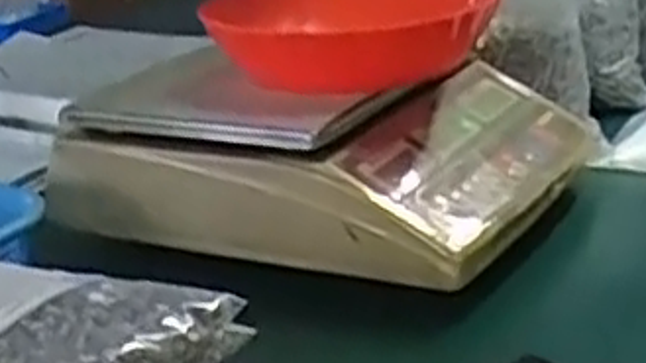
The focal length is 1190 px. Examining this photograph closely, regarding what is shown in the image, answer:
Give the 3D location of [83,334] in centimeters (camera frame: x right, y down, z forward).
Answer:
(-10.2, 6.5, 50.7)

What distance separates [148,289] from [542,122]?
0.419 metres

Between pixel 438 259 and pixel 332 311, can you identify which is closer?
pixel 438 259

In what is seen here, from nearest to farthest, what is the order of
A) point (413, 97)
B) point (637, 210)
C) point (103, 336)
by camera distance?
point (103, 336) < point (413, 97) < point (637, 210)

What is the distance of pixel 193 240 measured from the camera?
793 millimetres

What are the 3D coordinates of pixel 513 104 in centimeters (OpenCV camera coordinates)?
(13.9, -5.6, 86.7)

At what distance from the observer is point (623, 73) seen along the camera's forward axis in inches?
40.93

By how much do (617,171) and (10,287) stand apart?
1.697 ft

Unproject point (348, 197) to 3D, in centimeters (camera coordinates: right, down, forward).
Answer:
(1.5, 0.9, 71.5)

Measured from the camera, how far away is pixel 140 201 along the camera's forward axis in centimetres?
80.1

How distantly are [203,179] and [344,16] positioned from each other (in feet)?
0.698

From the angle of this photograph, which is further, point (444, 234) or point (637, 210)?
point (637, 210)

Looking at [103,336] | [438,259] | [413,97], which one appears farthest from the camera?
[413,97]

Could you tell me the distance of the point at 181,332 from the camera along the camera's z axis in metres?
0.518

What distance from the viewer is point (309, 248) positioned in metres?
0.745

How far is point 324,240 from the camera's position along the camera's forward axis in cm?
73.6

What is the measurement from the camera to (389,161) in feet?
2.446

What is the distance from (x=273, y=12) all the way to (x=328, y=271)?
0.264m

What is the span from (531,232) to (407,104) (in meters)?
0.119

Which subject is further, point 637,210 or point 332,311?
point 637,210

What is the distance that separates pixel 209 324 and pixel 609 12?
61.3cm

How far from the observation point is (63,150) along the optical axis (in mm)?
815

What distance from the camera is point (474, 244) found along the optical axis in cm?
71.2
